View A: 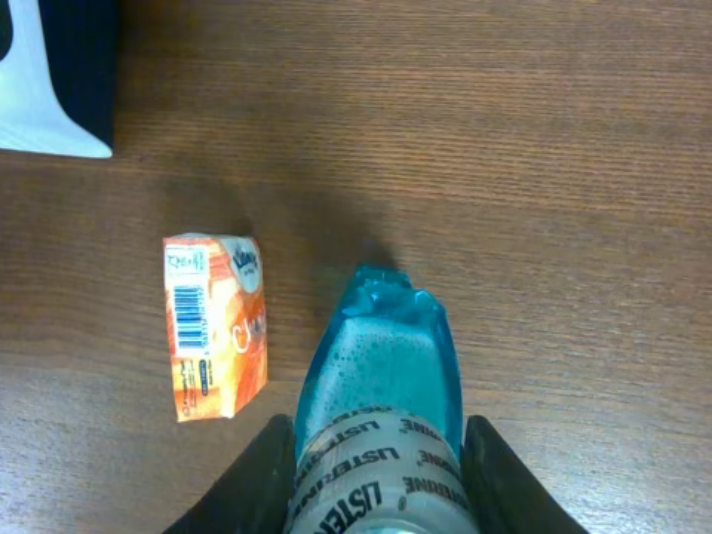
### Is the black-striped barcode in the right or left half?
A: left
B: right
A

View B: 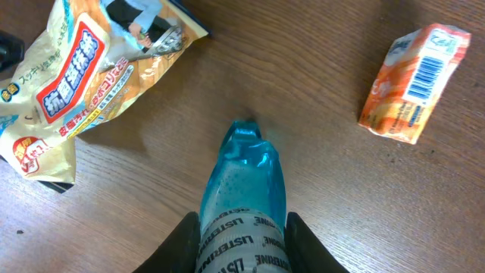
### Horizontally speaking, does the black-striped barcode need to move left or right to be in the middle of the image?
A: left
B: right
A

